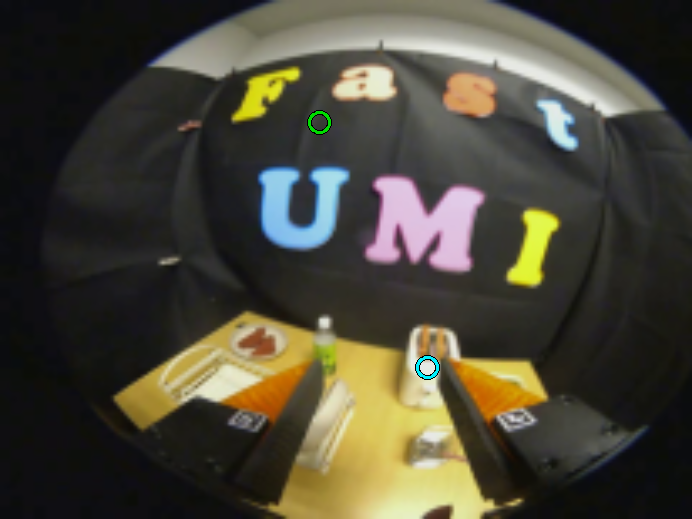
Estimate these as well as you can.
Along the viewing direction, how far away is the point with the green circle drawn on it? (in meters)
0.685 m.
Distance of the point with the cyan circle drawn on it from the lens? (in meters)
0.410 m.
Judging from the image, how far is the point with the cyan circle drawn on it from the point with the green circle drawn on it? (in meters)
0.879 m.
